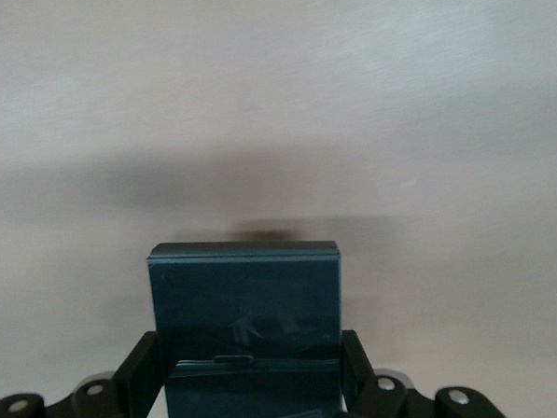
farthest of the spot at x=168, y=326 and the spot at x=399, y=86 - the spot at x=399, y=86
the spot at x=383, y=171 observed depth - 6.6 inches
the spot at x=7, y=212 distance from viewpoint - 7.0 inches
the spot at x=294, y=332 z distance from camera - 5.0 inches
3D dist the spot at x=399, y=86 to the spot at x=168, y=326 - 5.4 inches
